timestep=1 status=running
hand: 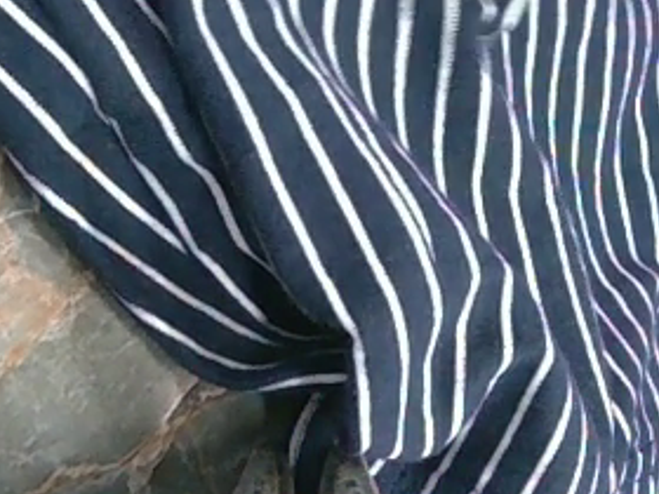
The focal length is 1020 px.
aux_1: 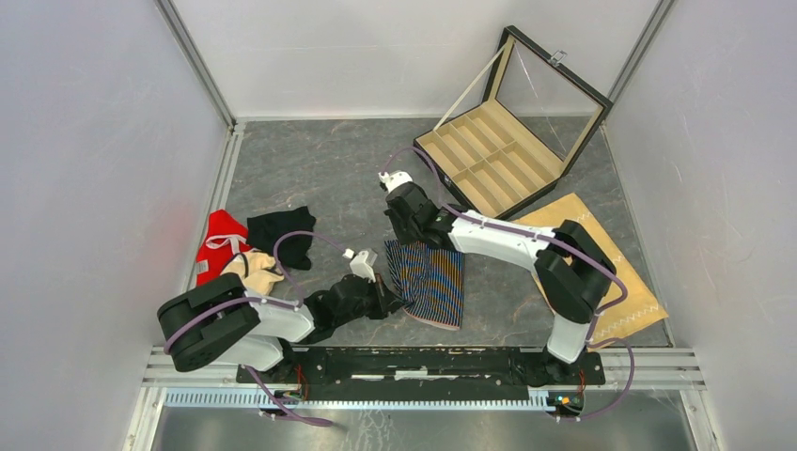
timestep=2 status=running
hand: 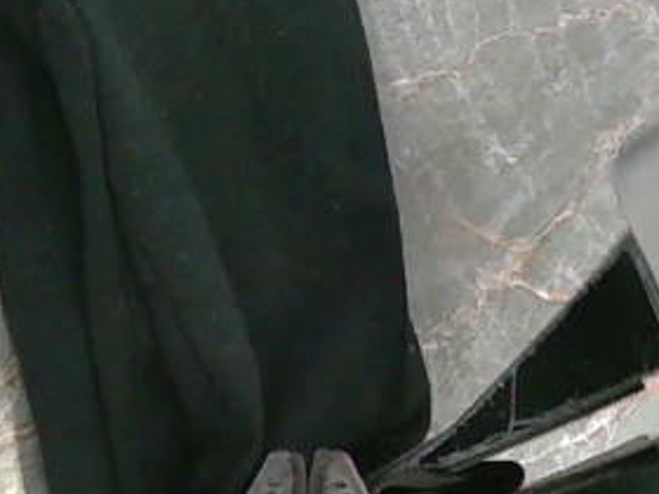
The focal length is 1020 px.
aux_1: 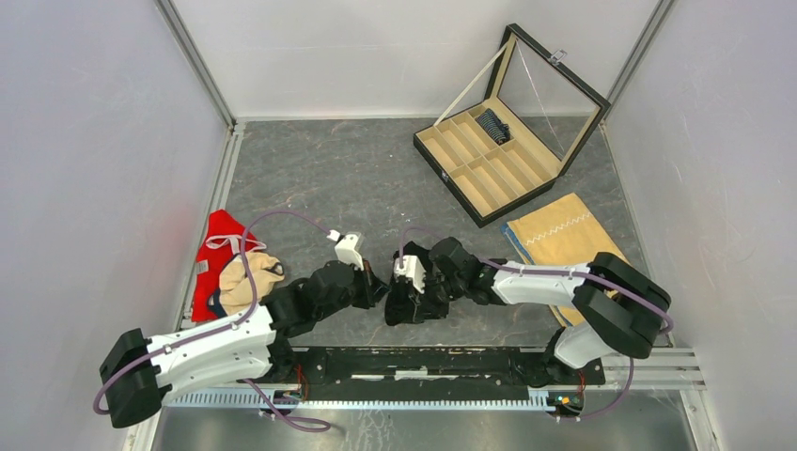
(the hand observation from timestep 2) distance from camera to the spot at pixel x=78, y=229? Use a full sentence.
The range from the camera to the spot at pixel x=78, y=229 is 21.6 cm.

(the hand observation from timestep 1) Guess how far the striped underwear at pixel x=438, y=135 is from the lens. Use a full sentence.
From where the picture was taken, the striped underwear at pixel x=438, y=135 is about 17.0 cm away.

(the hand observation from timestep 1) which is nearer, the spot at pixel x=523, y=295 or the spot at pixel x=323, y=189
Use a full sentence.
Of the spot at pixel x=523, y=295 and the spot at pixel x=323, y=189, the shallower in depth is the spot at pixel x=323, y=189.

